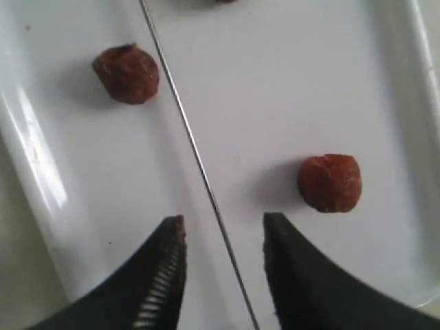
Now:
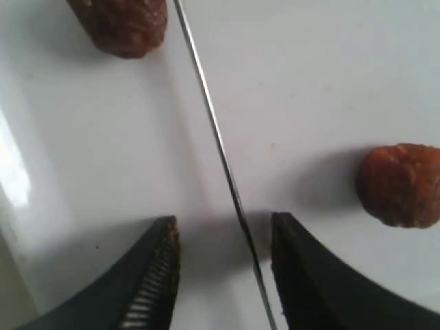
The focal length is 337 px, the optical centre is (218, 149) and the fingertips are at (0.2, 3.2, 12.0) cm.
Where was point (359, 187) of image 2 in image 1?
[299, 186]
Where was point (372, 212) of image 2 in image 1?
[309, 203]
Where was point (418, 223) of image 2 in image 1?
[339, 209]
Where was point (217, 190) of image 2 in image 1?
[197, 193]
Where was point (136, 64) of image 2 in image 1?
[139, 108]
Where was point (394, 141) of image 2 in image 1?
[321, 152]
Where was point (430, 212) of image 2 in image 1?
[345, 200]
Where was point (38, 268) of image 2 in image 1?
[66, 258]
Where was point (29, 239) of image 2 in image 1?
[61, 235]
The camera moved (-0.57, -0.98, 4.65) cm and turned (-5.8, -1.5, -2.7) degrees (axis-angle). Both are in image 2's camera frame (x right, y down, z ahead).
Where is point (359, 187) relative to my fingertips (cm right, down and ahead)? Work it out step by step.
Same point in image 1: (299, 186)
Lens distortion: small
Without the rotation = (299, 186) rotated by (5.8, 1.5, 2.7) degrees = (307, 156)
Shift in x = 307 - 359 = -52 px
Pixels from centre = 307 - 218 = 89 px
Depth = (focal length * move right - pixels from centre * move ahead) / shift = (337 * (-0.57) - 89 * 4.65) / (-52) = (-192.09 - 413.85) / (-52) = -605.94 / (-52) = 11.7 cm
Right of the camera = (x - centre x) * depth / focal length = (359 - 218) * 11.7 / 337 = 4.9 cm
Down from the camera = (y - centre y) * depth / focal length = (187 - 149) * 11.7 / 337 = 1.3 cm
From the fingertips = (right, down, depth) - fingertips = (4.9, 1.3, 11.7) - (0.2, 3.2, 12.0) = (4.7, -1.9, -0.3) cm
Between the fingers? no
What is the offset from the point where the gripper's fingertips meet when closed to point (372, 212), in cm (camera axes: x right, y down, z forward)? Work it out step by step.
Same point in image 1: (309, 203)
Lens distortion: small
Without the rotation = (309, 203) rotated by (5.8, 1.5, 2.7) degrees = (316, 173)
Shift in x = 316 - 372 = -56 px
Pixels from centre = 316 - 218 = 98 px
Depth = (focal length * move right - pixels from centre * move ahead) / shift = (337 * (-0.57) - 98 * 4.65) / (-56) = (-192.09 - 455.7) / (-56) = -647.79 / (-56) = 11.6 cm
Right of the camera = (x - centre x) * depth / focal length = (372 - 218) * 11.6 / 337 = 5.3 cm
Down from the camera = (y - centre y) * depth / focal length = (212 - 149) * 11.6 / 337 = 2.2 cm
From the fingertips = (right, down, depth) - fingertips = (5.3, 2.2, 11.6) - (0.2, 3.2, 12.0) = (5.1, -1.0, -0.4) cm
Between the fingers? no
